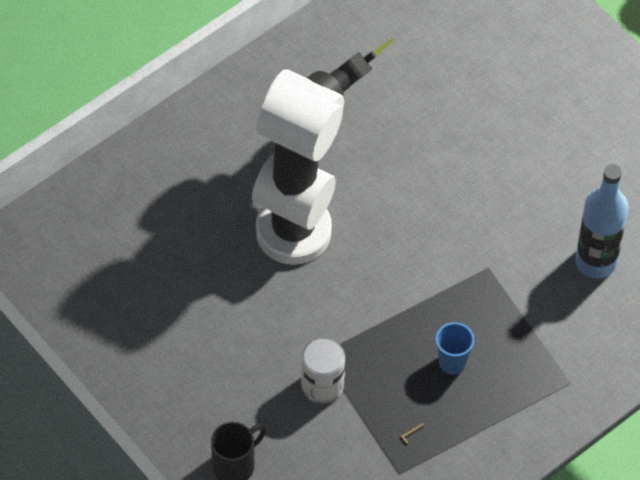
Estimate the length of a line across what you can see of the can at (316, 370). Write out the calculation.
Actual size ≈ 7.0 cm
Edges: (302, 370), (343, 371)
Size in pixels = √((343 − 302)² + (371 − 370)²) = 41 px
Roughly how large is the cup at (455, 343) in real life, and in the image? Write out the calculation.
Actual size ≈ 9.0 cm
Edges: (455, 323), (455, 373)
Size in pixels = 373 − 323 = 50 px
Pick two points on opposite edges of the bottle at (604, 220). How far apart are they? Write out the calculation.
Actual size ≈ 7.4 cm
Edges: (582, 217), (624, 224)
Size in pixels = √((624 − 582)² + (224 − 217)²) = 43 px
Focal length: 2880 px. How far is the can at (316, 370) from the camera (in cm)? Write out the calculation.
Distance = focal length × actual size ÷ size in pixels = 2880 × 7.0 ÷ 41 = 491.7 cm
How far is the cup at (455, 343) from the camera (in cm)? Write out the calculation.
Distance = focal length × actual size ÷ size in pixels = 2880 × 9.0 ÷ 50 = 518.4 cm
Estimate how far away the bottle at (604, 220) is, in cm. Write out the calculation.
Distance = focal length × actual size ÷ size in pixels = 2880 × 7.4 ÷ 43 = 495.6 cm
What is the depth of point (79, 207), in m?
5.216
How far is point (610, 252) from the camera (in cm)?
507.9
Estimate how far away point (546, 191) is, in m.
5.244
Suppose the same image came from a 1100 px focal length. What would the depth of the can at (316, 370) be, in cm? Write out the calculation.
Distance = focal length × actual size ÷ size in pixels = 1100 × 7.0 ÷ 41 = 187.8 cm
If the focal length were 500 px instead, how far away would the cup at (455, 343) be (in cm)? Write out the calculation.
Distance = focal length × actual size ÷ size in pixels = 500 × 9.0 ÷ 50 = 90.0 cm
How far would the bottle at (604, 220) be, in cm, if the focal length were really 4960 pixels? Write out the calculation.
Distance = focal length × actual size ÷ size in pixels = 4960 × 7.4 ÷ 43 = 853.6 cm
